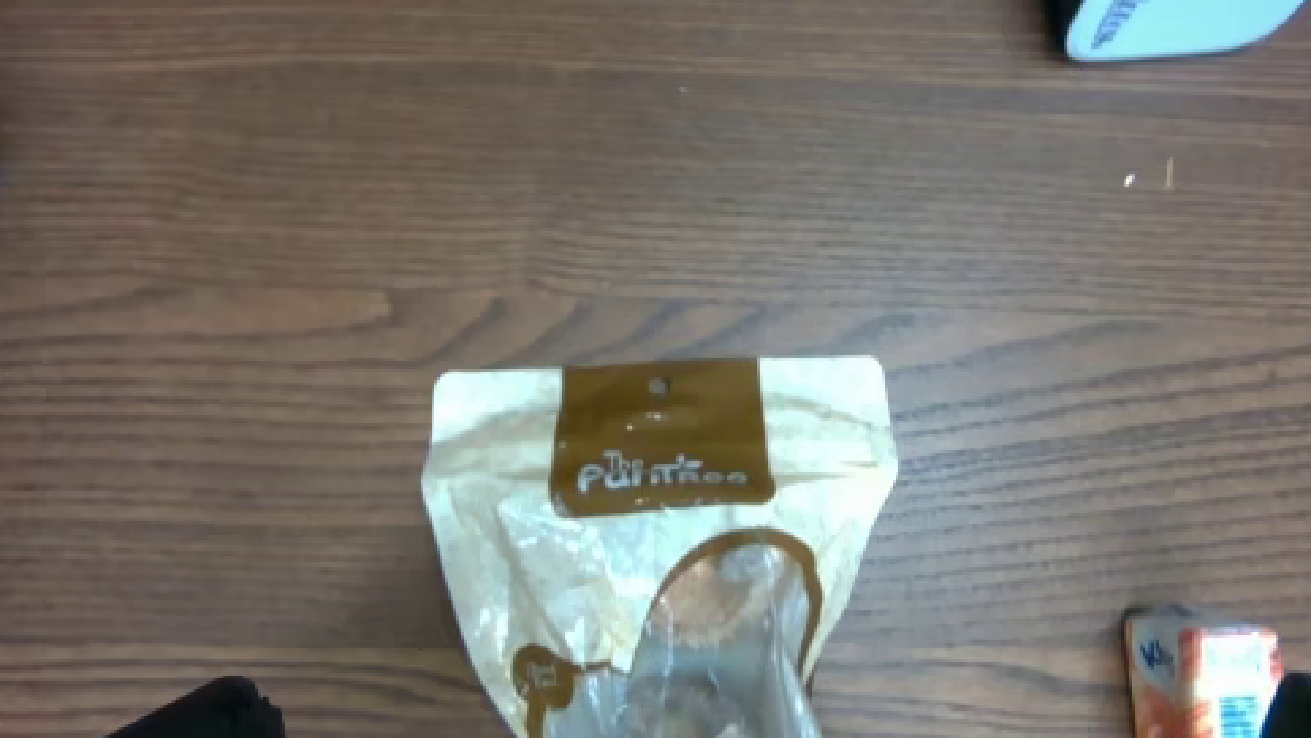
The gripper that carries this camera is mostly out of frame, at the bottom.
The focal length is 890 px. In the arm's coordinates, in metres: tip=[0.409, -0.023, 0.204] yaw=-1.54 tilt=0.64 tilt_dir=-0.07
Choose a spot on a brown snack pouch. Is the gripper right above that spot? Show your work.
Brown snack pouch: pixel (652, 495)
Spot straight below the gripper: (693, 628)
Offset right in the image ≈ -0.014 m
Offset up in the image ≈ 0.040 m
Image right, in the arm's axes = (cos(yaw), sin(yaw)) = (cos(-1.54), sin(-1.54)) = (0.031, -1.000)
Image up, in the arm's axes = (-sin(yaw), cos(yaw)) = (1.000, 0.031)
Move = offset right × image right + offset up × image up = -0.014 × (0.031, -1.000) + 0.040 × (1.000, 0.031) = (0.040, 0.015) m
Goal = tip + move = (0.409, -0.023) + (0.040, 0.015) = (0.449, -0.008) m
Distance to move = √(0.040² + 0.015²) = 0.043 m
Lined up (within 0.02 m)? 0.043 ≥ 0.02, so no
